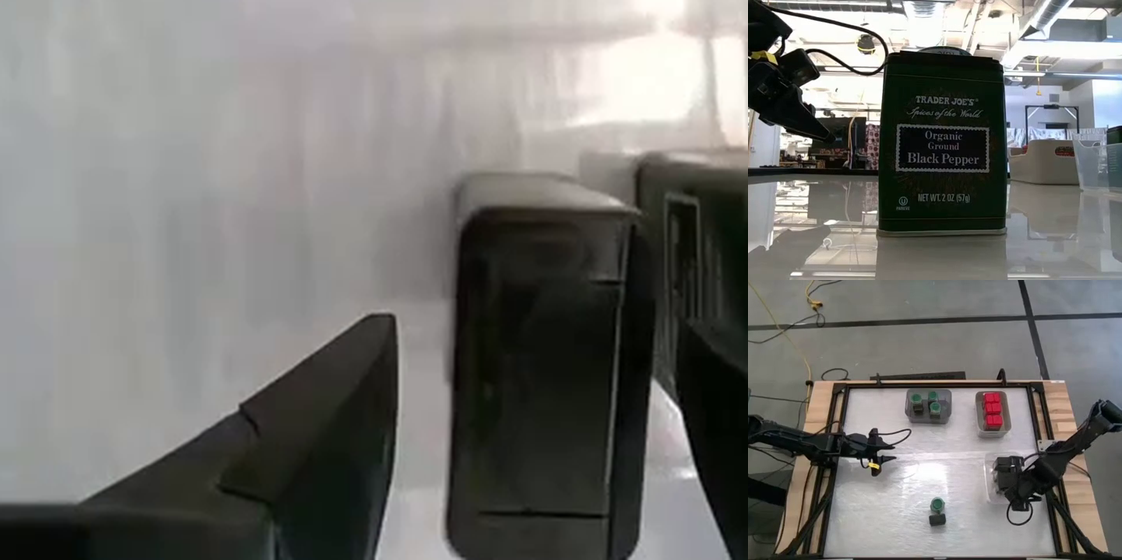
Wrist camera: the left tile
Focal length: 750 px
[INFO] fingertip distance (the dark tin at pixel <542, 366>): 0.4 centimeters
